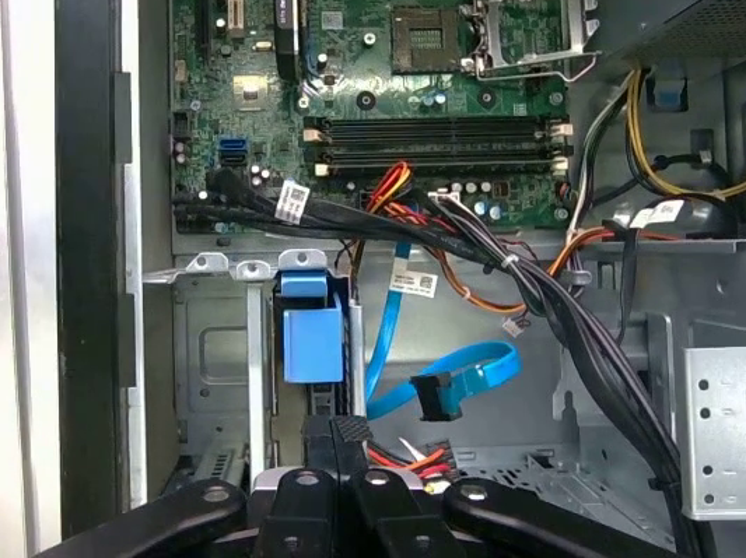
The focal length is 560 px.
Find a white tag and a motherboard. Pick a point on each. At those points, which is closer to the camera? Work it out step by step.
White tag: pixel (294, 195), depth ≈ 26.4 cm
Motherboard: pixel (347, 46), depth ≈ 34.4 cm
Compare the depths: 26.4 < 34.4
Answer: white tag
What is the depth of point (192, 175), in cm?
34.0
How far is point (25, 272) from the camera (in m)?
0.36
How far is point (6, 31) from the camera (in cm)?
36.0
